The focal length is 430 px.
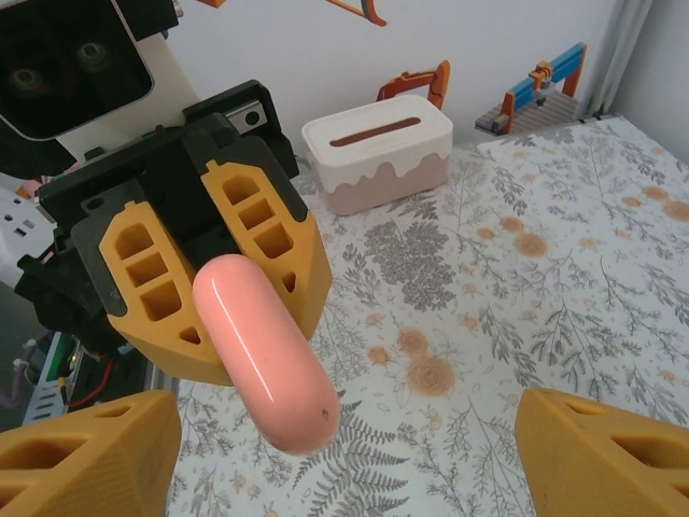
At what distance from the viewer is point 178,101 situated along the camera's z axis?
0.552ft

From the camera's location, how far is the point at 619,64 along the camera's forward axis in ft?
2.278

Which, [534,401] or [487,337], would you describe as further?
[487,337]

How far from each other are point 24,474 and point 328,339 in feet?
1.329

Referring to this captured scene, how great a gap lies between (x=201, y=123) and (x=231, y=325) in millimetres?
91

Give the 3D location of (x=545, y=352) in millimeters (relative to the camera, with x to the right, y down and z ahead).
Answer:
(201, 96, 424)

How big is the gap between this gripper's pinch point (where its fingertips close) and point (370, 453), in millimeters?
315

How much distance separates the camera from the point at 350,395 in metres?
0.413

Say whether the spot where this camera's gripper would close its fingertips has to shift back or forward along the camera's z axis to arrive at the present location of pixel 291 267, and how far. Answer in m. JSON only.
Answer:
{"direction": "forward", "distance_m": 0.041}

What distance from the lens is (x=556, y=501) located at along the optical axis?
79 mm

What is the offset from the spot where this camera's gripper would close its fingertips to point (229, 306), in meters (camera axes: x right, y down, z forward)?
(-0.031, -0.021, 0.017)

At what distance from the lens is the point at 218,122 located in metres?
0.162

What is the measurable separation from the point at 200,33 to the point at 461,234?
43.7cm

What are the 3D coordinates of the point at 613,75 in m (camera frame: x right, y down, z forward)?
(0.452, -0.307, 0.709)

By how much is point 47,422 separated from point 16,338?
0.547 meters

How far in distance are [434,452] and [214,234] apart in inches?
11.43

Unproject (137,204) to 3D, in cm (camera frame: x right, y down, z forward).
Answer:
(-7.2, -1.9, 14.6)

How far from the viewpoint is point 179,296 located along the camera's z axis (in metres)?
0.134

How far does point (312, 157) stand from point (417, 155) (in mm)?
138

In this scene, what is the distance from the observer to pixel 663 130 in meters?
0.671

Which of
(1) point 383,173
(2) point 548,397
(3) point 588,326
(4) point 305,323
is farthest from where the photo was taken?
(1) point 383,173

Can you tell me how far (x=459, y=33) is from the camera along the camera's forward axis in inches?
24.88

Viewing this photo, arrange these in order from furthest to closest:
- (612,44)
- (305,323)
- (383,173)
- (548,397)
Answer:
(612,44)
(383,173)
(305,323)
(548,397)

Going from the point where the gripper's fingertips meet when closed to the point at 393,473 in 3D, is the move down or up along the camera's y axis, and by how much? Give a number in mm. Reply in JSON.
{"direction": "down", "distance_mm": 151}

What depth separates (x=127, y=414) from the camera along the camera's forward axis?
3.10 inches

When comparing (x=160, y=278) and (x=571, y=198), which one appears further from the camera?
(x=571, y=198)
